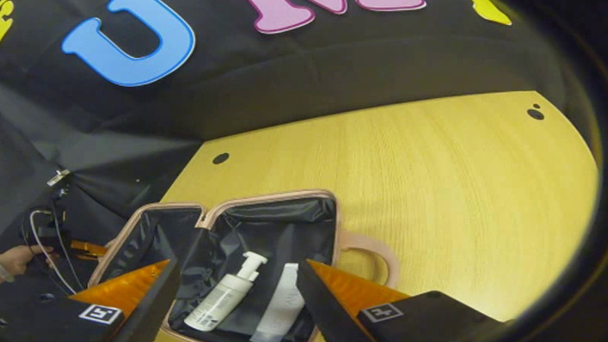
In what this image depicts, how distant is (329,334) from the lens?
0.278 feet

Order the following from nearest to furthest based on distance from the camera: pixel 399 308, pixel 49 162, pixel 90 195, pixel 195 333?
pixel 399 308
pixel 195 333
pixel 49 162
pixel 90 195

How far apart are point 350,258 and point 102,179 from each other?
2.348ft

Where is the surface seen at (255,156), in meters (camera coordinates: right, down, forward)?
(-0.120, -0.040, 0.570)

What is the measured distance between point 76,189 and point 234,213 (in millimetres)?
565

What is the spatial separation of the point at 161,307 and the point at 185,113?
0.599m

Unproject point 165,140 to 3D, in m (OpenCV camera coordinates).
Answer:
(-0.399, -0.112, 0.588)

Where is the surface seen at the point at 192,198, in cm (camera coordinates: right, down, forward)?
(-27.4, 7.6, 52.6)

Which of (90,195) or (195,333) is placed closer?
(195,333)

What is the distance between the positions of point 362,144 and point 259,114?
292 mm

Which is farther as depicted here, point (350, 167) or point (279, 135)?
point (279, 135)

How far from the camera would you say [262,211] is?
361 mm

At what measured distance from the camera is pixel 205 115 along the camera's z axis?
58.1cm

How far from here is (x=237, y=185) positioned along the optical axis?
1.695 ft

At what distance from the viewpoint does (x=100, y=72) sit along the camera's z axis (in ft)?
1.147

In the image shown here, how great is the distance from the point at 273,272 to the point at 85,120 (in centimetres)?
64.9

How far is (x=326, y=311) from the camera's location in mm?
98

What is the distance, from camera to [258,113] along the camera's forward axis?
1.980ft

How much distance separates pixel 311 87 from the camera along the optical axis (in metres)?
0.541

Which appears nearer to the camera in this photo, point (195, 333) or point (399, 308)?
point (399, 308)

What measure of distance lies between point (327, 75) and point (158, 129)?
49.0cm

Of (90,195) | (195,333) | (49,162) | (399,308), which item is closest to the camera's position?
(399,308)

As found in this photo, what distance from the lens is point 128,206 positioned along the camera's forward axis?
0.613 meters
